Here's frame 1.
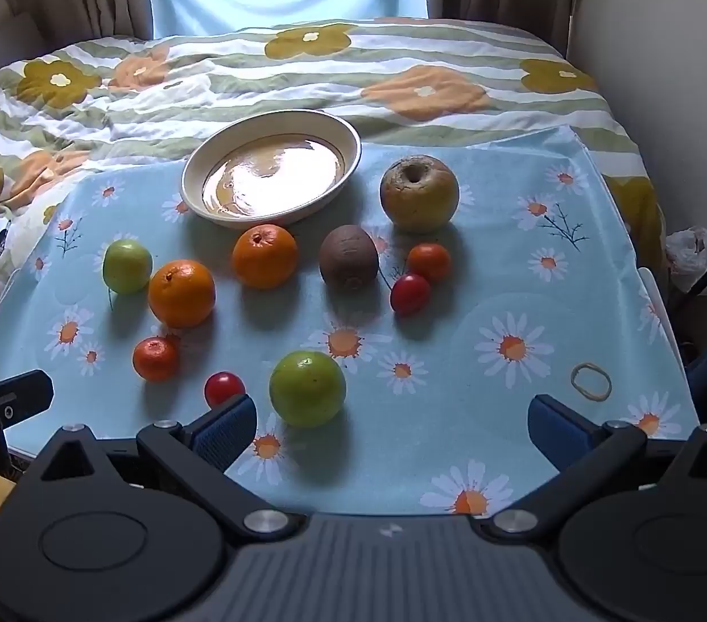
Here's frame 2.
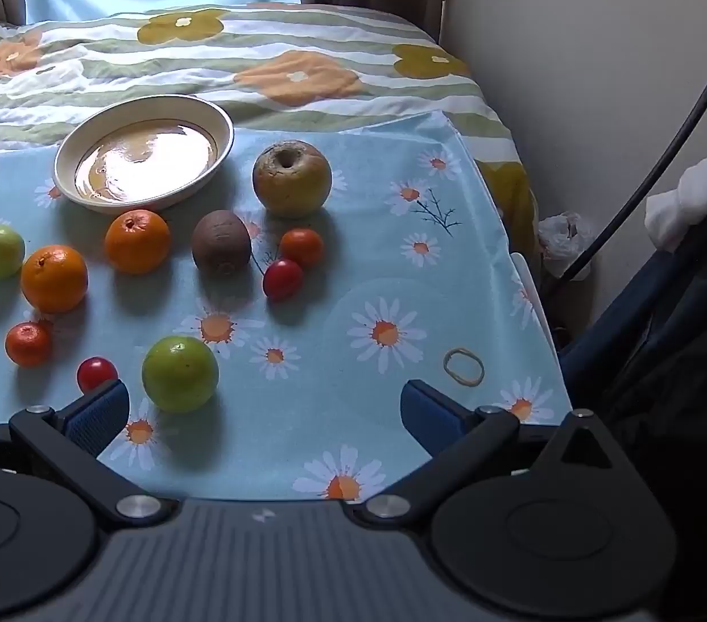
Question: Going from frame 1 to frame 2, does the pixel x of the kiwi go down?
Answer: Yes.

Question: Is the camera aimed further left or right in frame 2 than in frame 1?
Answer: Right.

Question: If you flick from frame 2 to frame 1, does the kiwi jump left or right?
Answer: Right.

